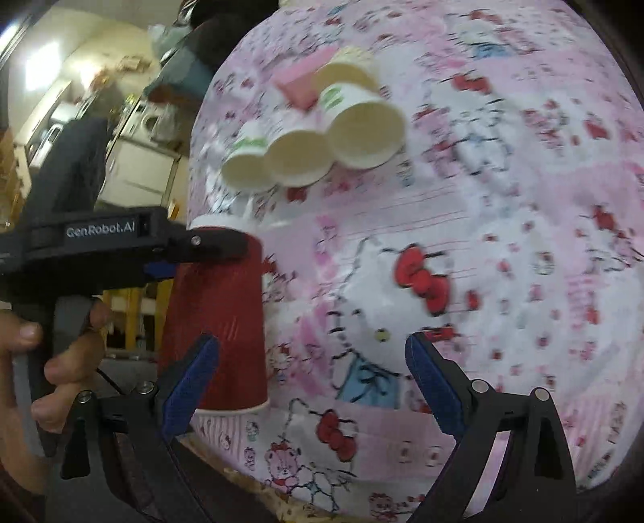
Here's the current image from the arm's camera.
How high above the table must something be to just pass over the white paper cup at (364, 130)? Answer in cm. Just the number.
7.3
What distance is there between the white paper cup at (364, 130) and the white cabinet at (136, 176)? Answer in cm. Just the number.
265.6
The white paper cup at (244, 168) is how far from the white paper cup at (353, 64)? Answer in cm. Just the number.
17.0
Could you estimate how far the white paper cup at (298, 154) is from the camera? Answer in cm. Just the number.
22.1
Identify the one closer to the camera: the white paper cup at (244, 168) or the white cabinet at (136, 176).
white paper cup
